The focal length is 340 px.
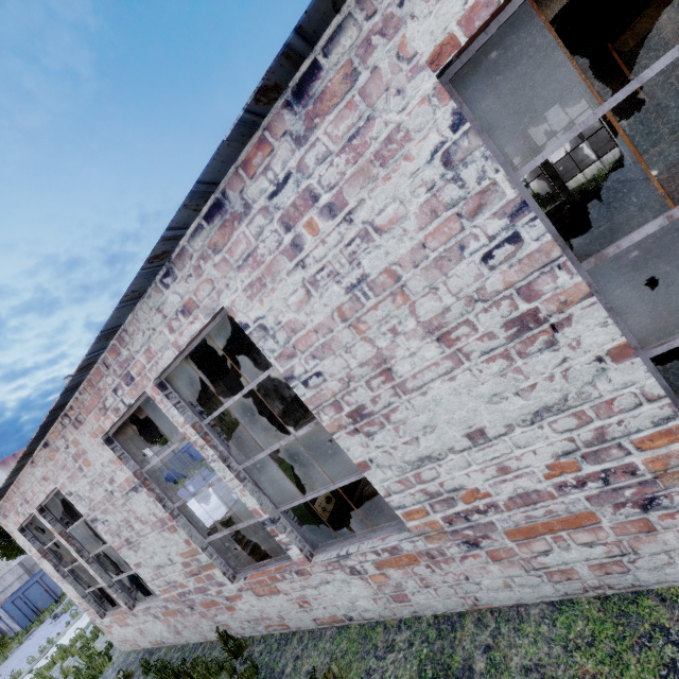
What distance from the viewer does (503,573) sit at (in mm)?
3418

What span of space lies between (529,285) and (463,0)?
174cm

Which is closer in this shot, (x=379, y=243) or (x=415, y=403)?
(x=379, y=243)

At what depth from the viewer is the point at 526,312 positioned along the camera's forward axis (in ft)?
8.00

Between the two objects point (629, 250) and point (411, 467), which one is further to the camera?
point (629, 250)

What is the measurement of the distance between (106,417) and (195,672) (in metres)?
4.52

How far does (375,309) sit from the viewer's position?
2.85 meters

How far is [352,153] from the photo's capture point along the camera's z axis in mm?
2459

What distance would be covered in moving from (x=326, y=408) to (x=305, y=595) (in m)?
3.34

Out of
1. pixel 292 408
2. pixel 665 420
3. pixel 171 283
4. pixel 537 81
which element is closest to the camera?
pixel 665 420

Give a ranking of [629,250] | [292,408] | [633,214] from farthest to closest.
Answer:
1. [292,408]
2. [633,214]
3. [629,250]

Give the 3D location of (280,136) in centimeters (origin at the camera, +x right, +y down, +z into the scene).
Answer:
(-45, -155, 260)

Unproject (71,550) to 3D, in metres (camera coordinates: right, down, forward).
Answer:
(-6.04, 4.75, 7.65)

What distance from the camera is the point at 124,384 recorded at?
4.54 m

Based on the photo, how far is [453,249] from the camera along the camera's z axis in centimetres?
246

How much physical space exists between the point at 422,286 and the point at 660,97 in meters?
13.4

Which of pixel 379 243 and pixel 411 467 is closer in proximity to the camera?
pixel 379 243

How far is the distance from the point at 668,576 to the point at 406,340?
2.91 meters

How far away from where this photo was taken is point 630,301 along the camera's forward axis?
6.52 m

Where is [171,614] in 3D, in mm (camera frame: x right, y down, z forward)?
(-3452, 5651, 6969)

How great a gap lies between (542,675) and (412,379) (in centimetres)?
276

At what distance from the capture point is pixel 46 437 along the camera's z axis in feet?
19.6

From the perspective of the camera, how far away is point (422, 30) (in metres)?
2.06
